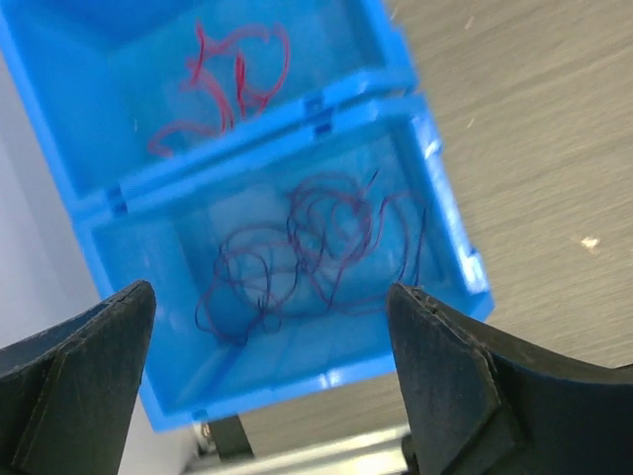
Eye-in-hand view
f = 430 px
**Question:** Give me the depth of pixel (x=506, y=129). Give it in inches. Leave out the unit.
**Answer:** 13.2

**Question:** Is pixel (x=97, y=57) less than 7 inches away from where the picture was taken?
**Answer:** No

**Question:** Give me the depth of pixel (x=46, y=250). Give it in inches. Leave out the unit.
**Answer:** 13.2

